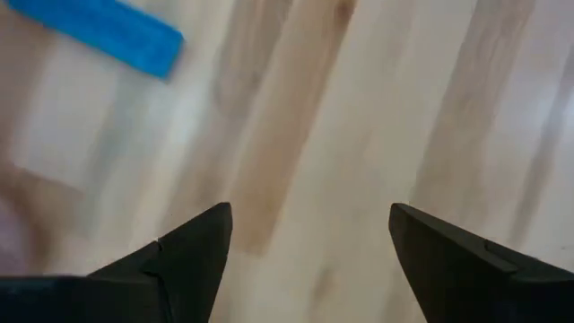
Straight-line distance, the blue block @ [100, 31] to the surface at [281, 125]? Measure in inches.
5.0 inches
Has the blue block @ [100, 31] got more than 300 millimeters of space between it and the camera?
No
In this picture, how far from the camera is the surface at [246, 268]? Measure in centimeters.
20.2 centimeters
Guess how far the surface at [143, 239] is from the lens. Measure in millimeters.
193 millimeters
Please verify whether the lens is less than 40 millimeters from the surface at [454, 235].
No
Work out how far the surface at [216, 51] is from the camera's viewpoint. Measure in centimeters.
19.8 centimeters
